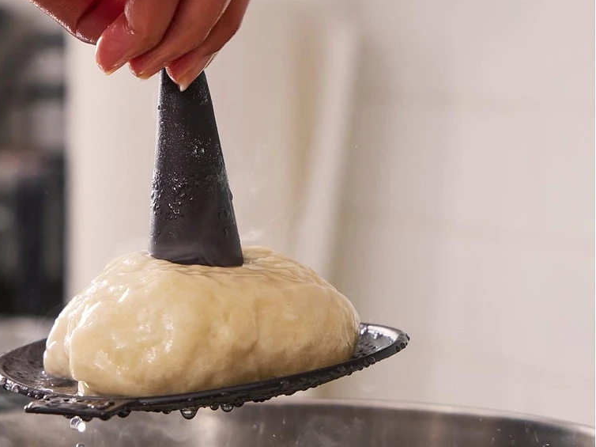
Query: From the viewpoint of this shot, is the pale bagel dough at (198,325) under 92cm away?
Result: yes
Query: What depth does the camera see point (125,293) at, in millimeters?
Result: 571
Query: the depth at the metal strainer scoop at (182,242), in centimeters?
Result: 58.3
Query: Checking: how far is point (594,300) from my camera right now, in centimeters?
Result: 82.0
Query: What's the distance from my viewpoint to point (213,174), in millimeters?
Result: 572
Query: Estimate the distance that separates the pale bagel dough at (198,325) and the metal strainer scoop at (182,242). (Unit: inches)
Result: 1.5
